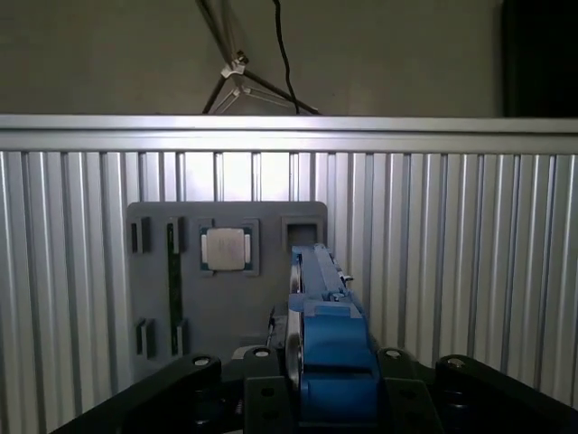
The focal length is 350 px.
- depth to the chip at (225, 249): 35.3 cm
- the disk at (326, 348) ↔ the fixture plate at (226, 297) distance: 28.8 cm
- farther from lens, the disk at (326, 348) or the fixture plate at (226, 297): The fixture plate
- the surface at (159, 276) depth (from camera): 36.8 cm
